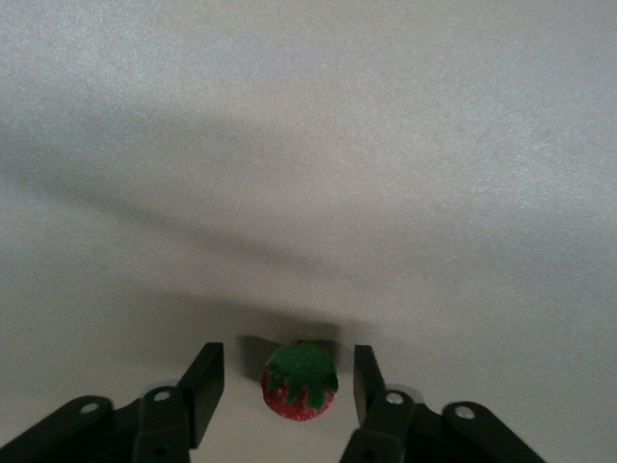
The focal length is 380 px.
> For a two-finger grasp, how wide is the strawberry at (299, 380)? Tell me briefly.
The width across the strawberry at (299, 380) works out to 3.0 cm.
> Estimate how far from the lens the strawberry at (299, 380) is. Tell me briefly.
From the lens, the strawberry at (299, 380) is about 14.7 cm away.
